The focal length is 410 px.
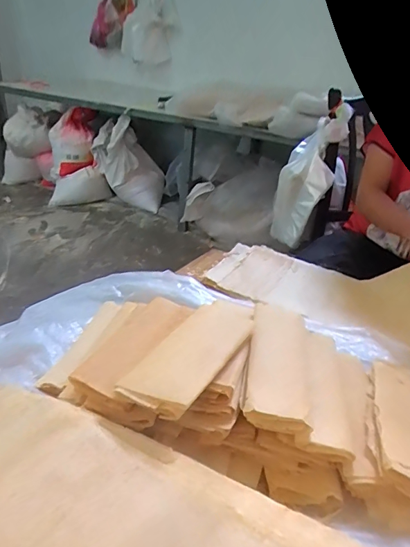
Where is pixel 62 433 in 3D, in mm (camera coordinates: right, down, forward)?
(-184, 206, 529)

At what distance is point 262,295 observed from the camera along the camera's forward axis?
1.030 meters

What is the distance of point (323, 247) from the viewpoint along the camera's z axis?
4.120 ft

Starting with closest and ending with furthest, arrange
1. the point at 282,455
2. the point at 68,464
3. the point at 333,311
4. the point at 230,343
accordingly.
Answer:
the point at 68,464
the point at 282,455
the point at 230,343
the point at 333,311

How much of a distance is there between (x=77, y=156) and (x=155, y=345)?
2.236m

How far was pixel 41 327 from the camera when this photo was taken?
2.605 ft

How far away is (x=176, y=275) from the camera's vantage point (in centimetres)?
101.1

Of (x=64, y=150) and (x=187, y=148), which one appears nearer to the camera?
(x=187, y=148)

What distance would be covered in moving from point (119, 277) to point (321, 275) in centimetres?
55.0

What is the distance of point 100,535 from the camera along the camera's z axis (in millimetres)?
429

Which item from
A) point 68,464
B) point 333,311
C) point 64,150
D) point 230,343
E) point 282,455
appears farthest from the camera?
point 64,150

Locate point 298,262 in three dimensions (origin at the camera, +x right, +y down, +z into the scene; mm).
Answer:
(263, -32, 1156)

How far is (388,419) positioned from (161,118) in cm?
204.8

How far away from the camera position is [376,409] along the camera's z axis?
660 millimetres

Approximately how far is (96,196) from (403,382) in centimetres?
240.6

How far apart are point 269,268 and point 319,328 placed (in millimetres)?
288

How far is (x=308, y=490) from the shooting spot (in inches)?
22.51

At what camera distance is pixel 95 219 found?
2529 millimetres

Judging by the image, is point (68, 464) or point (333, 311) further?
point (333, 311)

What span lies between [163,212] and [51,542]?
7.849ft

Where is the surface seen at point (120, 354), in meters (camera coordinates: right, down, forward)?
(-0.137, 0.131, 0.667)

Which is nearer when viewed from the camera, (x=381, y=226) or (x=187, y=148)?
(x=381, y=226)

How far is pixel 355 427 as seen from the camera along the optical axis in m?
0.632
